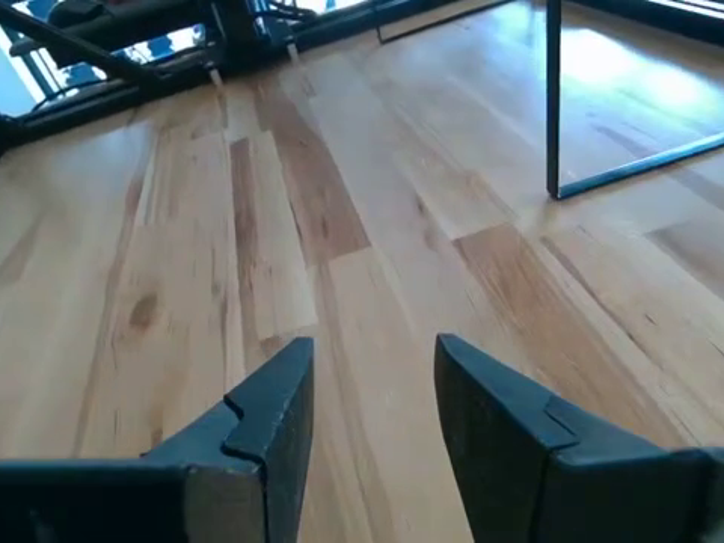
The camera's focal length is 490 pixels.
**How far is the surface at x=201, y=225 to the surface at x=709, y=284?
(A) 71 millimeters
(B) 320 millimeters
(C) 151 millimeters**
B

**From this vantage point, how far off is the surface at x=617, y=404?
(A) 358 millimeters
(B) 202 millimeters
(C) 635 millimeters
(D) 114 millimeters**
B

**Say the depth of the surface at x=712, y=82.
(A) 178 millimeters
(B) 371 millimeters
(C) 257 millimeters
(D) 536 millimeters**
B

**Camera distance of the surface at x=201, y=225?
(A) 234 millimeters
(B) 374 millimeters**
B

**Tell me the distance between the surface at x=705, y=118 and the surface at x=311, y=278.
(A) 194 millimeters
(B) 281 millimeters**
B

**The surface at x=705, y=118 is how far from the camera?
(A) 239 millimeters
(B) 338 millimeters**
B

**The surface at x=617, y=404 and the surface at x=712, y=82: distance?
(A) 166 millimeters
(B) 530 millimeters
(C) 297 millimeters
(D) 947 millimeters**
C

